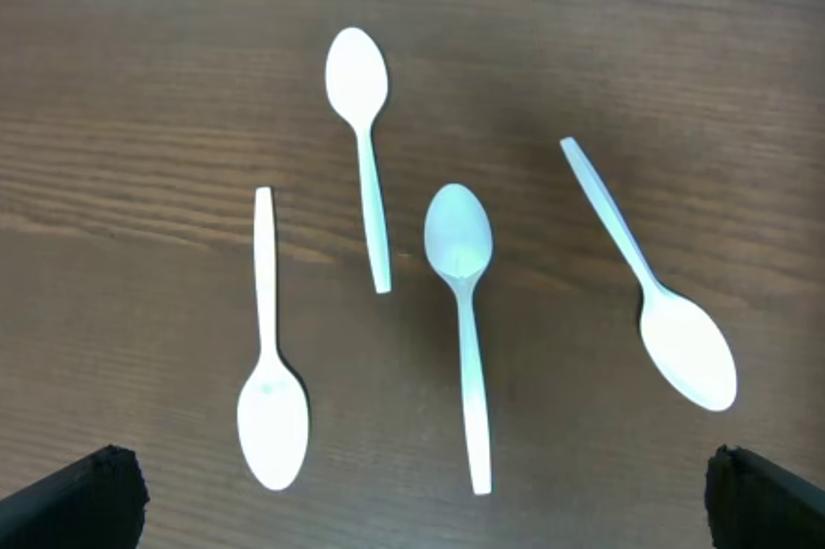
**Question:** Camera view: the white spoon near (271, 407) left or right of the gripper?
**Answer:** left

**Question:** How much further along its pointing direction must the tool tip go to reach the level of the white spoon near (271, 407)? I need it in millimeters. A rough figure will do.
**Answer:** 182

